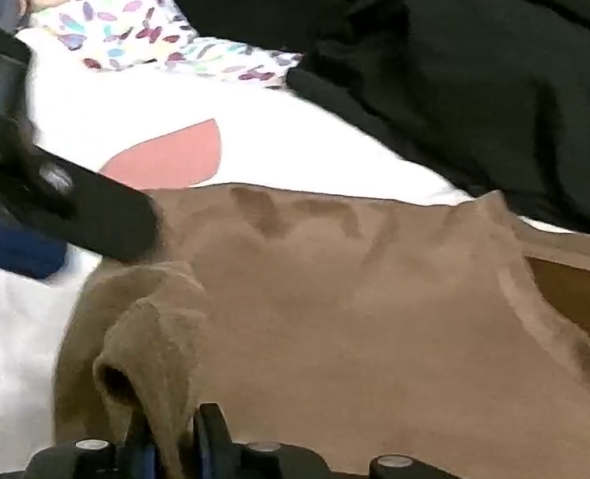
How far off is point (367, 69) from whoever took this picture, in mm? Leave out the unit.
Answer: 392
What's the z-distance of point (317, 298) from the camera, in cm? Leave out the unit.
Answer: 29.1
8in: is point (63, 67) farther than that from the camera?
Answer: yes
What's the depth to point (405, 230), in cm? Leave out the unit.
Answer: 31.2
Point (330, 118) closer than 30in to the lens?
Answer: yes
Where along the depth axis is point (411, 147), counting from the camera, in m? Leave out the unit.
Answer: 0.379
